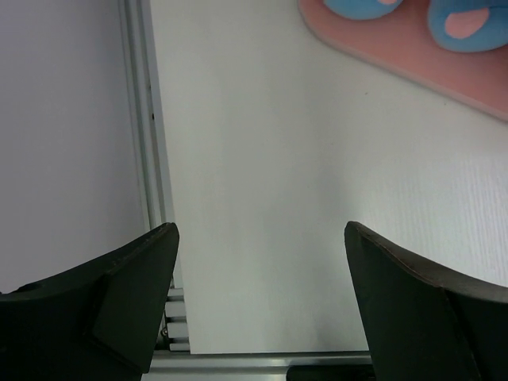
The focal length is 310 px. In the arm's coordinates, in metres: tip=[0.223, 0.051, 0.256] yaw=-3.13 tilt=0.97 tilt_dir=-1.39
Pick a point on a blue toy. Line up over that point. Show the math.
Blue toy: at (463, 25)
Spot straight below the gripper: (309, 220)
Error right in the image ≈ 0.147 m
Error up in the image ≈ 0.172 m
Image right, in the arm's axes = (cos(yaw), sin(yaw)) = (cos(-3.13), sin(-3.13)) = (-1.000, -0.012)
Image up, in the arm's axes = (-sin(yaw), cos(yaw)) = (0.012, -1.000)
Move = error right × image right + error up × image up = 0.147 × (-1.000, -0.012) + 0.172 × (0.012, -1.000) = (-0.145, -0.174) m
New position = tip + move = (0.223, 0.051) + (-0.145, -0.174) = (0.078, -0.123) m
Distance to move = √((-0.145)² + (-0.174)²) = 0.226 m
Lined up already (within 0.02 m)? 0.226 ≥ 0.02, so no
